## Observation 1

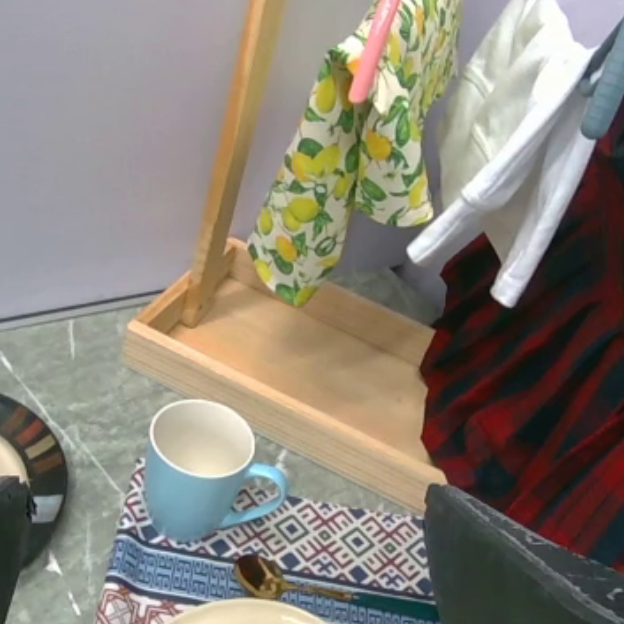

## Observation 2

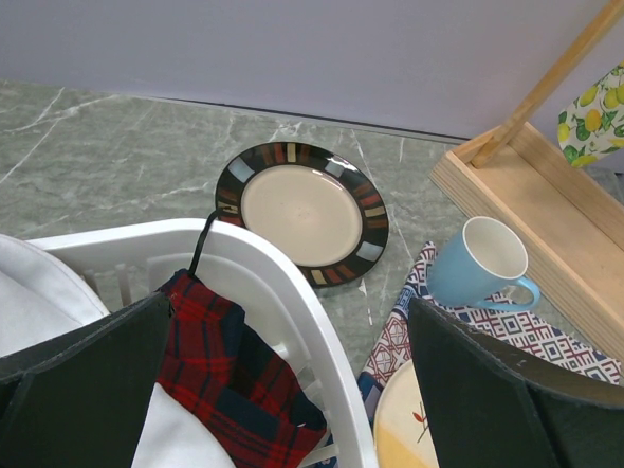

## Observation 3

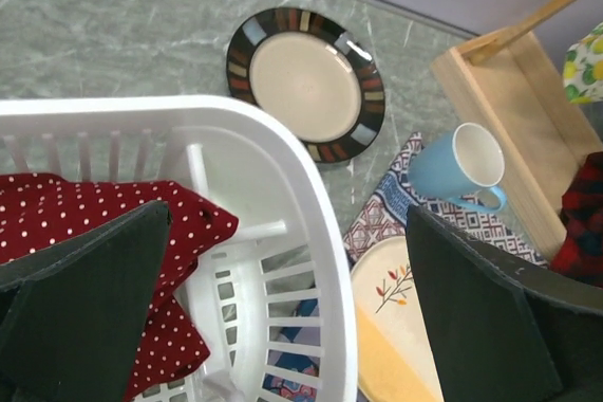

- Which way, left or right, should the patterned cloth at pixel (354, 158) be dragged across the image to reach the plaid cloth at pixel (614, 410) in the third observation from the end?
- Right.
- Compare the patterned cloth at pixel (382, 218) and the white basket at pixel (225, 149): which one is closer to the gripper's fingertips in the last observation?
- The white basket.
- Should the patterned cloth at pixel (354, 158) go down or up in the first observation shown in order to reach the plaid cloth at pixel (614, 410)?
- Down.
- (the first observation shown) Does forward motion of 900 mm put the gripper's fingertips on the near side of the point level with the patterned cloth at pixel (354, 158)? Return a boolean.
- False
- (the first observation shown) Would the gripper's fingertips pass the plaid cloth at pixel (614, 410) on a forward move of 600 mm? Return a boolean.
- True
